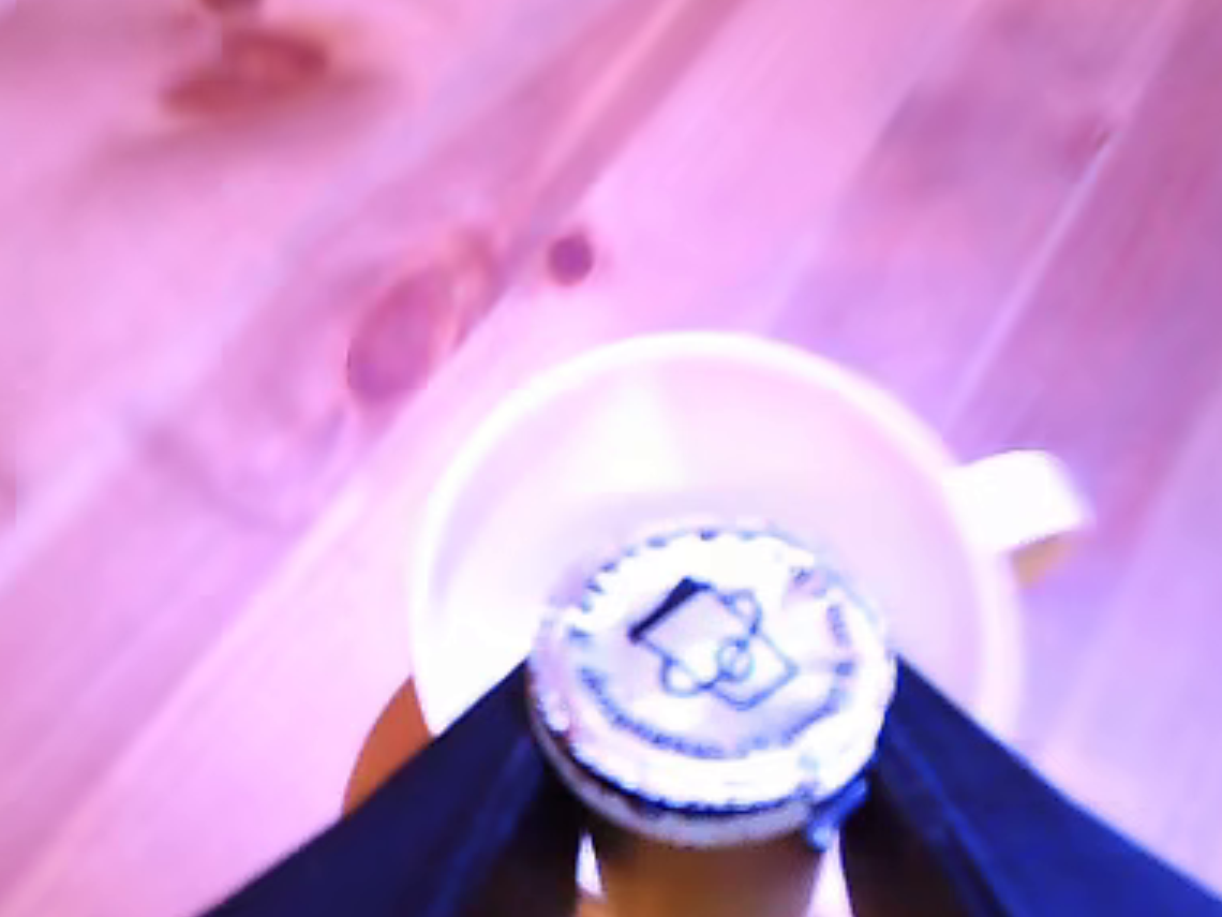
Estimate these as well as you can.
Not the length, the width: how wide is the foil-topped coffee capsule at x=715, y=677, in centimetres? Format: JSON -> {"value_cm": 2.4}
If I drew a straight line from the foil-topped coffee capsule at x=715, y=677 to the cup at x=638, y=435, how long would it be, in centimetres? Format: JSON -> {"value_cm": 13.2}
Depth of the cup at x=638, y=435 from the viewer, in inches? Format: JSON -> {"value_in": 9.1}
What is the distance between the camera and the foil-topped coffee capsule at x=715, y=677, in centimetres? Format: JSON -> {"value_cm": 10.0}
